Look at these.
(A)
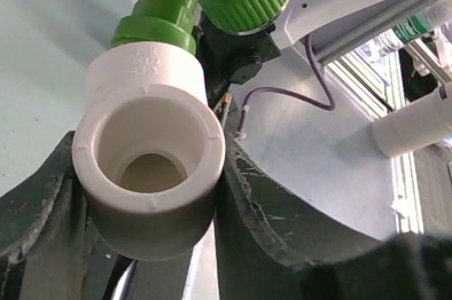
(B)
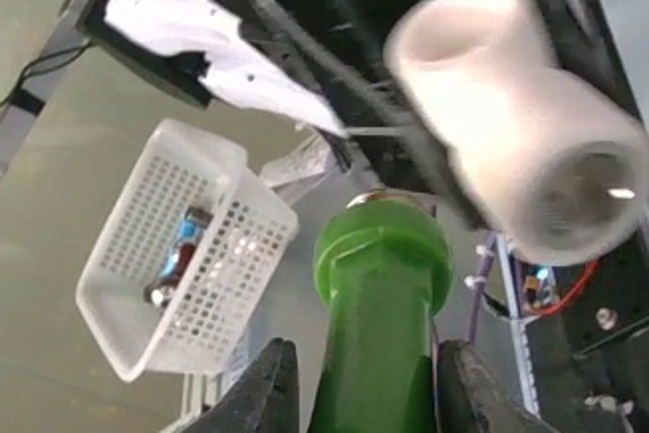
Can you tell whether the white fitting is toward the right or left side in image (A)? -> Left.
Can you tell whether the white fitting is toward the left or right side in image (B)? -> Right.
